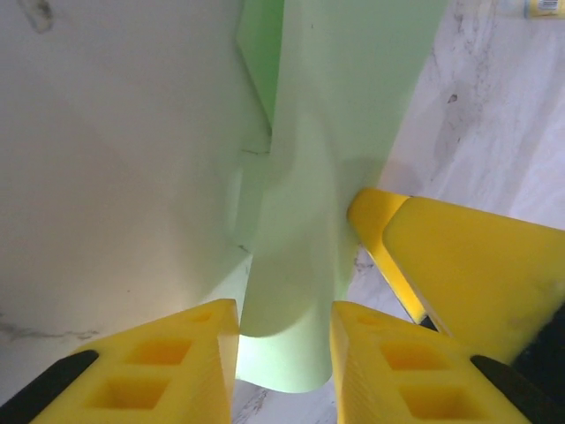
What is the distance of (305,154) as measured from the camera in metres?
0.106

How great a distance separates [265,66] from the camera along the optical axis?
0.084 m

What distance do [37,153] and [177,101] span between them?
27 mm

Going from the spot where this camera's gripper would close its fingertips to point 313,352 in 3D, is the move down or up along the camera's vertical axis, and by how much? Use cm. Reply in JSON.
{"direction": "down", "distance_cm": 2.7}

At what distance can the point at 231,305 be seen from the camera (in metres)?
0.088

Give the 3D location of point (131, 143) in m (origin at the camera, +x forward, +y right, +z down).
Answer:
(0.066, -0.029, -0.013)

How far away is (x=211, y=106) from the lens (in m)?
0.077

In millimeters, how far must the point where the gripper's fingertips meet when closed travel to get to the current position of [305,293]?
34

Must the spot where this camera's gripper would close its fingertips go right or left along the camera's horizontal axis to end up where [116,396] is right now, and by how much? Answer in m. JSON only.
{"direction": "left", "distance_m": 0.030}

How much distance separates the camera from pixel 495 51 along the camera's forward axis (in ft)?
0.754

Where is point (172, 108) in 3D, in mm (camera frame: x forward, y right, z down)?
(70, -22, -21)

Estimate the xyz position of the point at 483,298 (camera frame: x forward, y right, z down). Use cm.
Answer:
(7.0, 4.1, 1.8)

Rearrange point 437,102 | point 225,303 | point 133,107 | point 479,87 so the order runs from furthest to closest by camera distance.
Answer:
1. point 479,87
2. point 437,102
3. point 225,303
4. point 133,107

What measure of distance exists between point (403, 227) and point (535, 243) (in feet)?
0.087

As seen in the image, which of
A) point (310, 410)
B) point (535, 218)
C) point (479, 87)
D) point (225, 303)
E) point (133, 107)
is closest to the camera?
point (133, 107)

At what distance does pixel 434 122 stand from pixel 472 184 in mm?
174

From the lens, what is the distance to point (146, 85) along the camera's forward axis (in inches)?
2.52

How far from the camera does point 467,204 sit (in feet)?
1.120

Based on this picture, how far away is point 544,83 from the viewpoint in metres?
0.449

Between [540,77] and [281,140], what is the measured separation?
46.8 centimetres

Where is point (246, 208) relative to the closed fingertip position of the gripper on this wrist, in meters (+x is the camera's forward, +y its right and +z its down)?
(0.002, -0.011, -0.030)

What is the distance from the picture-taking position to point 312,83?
0.323 feet

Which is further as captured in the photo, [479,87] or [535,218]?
[535,218]

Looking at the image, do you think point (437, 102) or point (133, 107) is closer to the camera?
point (133, 107)

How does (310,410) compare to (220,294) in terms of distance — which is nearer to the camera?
(220,294)

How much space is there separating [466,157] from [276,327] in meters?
0.227

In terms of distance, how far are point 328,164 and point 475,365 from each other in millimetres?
75
